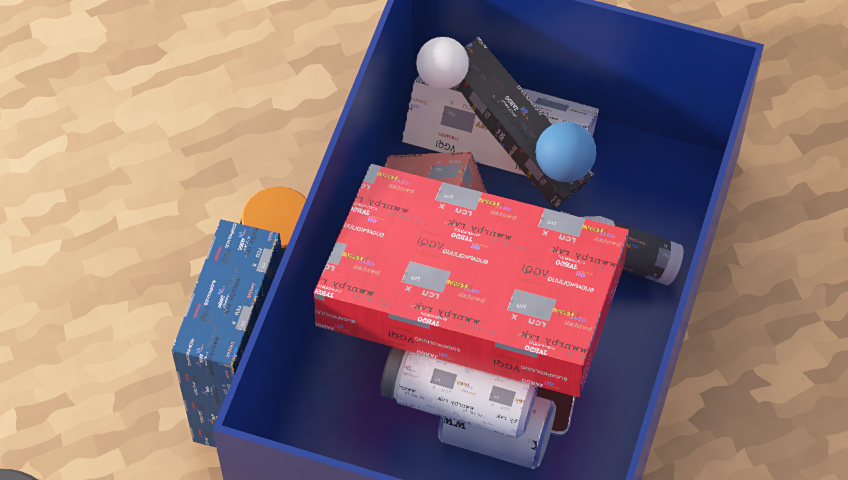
For this image, determine the depth of the box at (222, 319). Answer: I'd say 2.17 m.
What is the distance between the camera and the ball at (442, 63)? Answer: That's 2.36 m.
Estimate depth: the point at (41, 462). Answer: 2.34 m or so.
Estimate the real-world distance between the ball at (442, 63) and the box at (222, 319). Answer: It's about 0.39 m.
distance camera the point at (425, 93) Answer: The depth is 2.45 m.
Camera-to-point at (690, 138) range? Answer: The camera is 2.52 m from the point at (690, 138).
Would you say the point at (582, 75) lies more than 4 m from where the camera is? Answer: No
the point at (413, 75) further than 5 m from cam Answer: No
